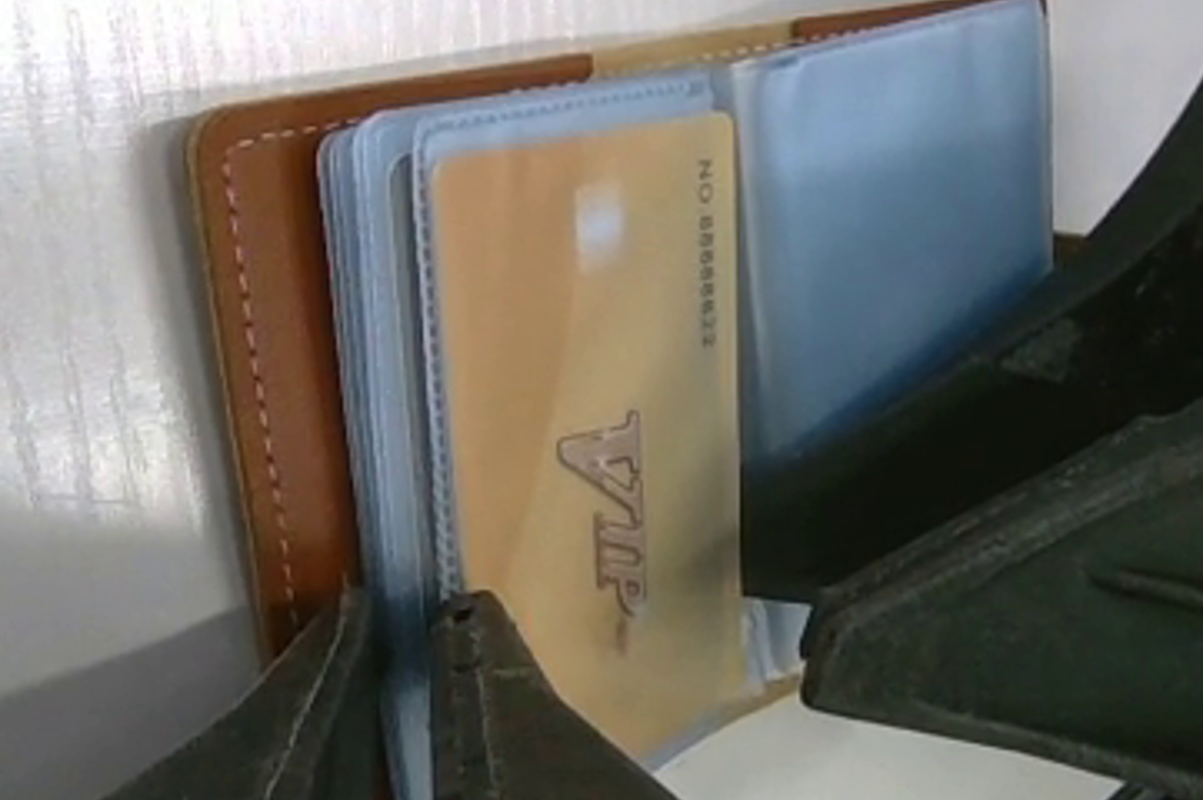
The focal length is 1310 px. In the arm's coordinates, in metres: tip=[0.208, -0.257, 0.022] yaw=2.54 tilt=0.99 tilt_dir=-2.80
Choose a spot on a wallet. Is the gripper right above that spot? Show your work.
Wallet: pixel (258, 151)
Where the gripper would land: (399, 622)
Gap right in the image ≈ -0.016 m
Gap up in the image ≈ 0.052 m
Image right, in the arm's axes = (cos(yaw), sin(yaw)) = (cos(2.54), sin(2.54)) = (-0.824, 0.566)
Image up, in the arm's axes = (-sin(yaw), cos(yaw)) = (-0.566, -0.824)
Move = gap right × image right + gap up × image up = -0.016 × (-0.824, 0.566) + 0.052 × (-0.566, -0.824) = (-0.016, -0.052) m
Target = tip + move = (0.208, -0.257) + (-0.016, -0.052) = (0.192, -0.309) m
Length of the move = √((-0.016)² + (-0.052)²) = 0.054 m
Lined up (within 0.02 m)? 0.054 ≥ 0.02, so no
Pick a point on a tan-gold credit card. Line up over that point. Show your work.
Tan-gold credit card: pixel (581, 245)
Where the gripper would land: (399, 622)
Gap right in the image ≈ 0.023 m
Gap up in the image ≈ 0.042 m
Image right, in the arm's axes = (cos(yaw), sin(yaw)) = (cos(2.54), sin(2.54)) = (-0.824, 0.566)
Image up, in the arm's axes = (-sin(yaw), cos(yaw)) = (-0.566, -0.824)
Move = gap right × image right + gap up × image up = 0.023 × (-0.824, 0.566) + 0.042 × (-0.566, -0.824) = (-0.043, -0.022) m
Target = tip + move = (0.208, -0.257) + (-0.043, -0.022) = (0.165, -0.279) m
Length of the move = √((-0.043)² + (-0.022)²) = 0.048 m
Lined up before moving (within 0.02 m)? 0.048 ≥ 0.02, so no
